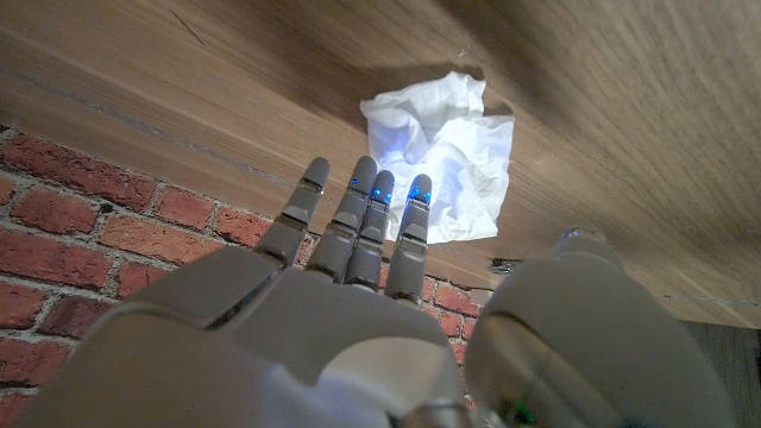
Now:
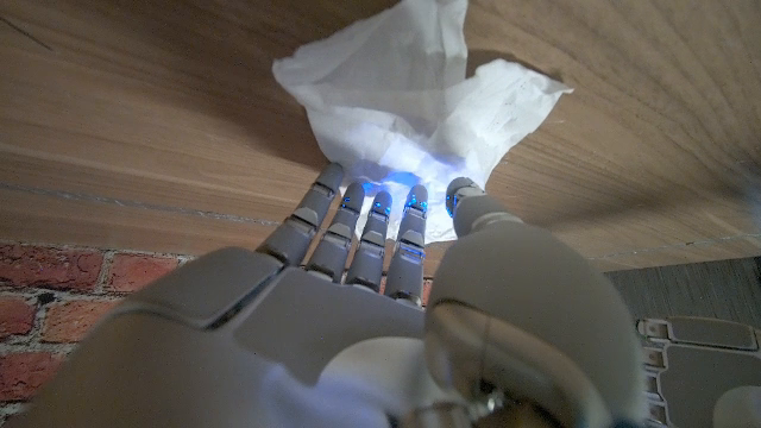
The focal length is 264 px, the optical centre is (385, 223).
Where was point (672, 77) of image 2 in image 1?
[616, 151]
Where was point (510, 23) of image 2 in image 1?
[500, 94]
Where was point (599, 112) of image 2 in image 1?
[567, 163]
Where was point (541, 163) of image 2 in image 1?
[526, 191]
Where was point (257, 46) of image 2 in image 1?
[334, 71]
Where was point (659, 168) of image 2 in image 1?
[622, 217]
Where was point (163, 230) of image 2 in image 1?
[213, 174]
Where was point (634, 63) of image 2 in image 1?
[587, 136]
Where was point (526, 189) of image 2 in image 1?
[514, 210]
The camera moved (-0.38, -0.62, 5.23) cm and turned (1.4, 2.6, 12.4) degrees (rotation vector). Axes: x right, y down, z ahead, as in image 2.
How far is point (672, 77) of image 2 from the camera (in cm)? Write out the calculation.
Same point in image 1: (616, 151)
Lens distortion: small, but non-square pixels can throw off triangulation
Depth ≈ 11.5 cm
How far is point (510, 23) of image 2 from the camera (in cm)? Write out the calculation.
Same point in image 1: (500, 94)
Lens distortion: small, but non-square pixels can throw off triangulation
Depth ≈ 9.3 cm
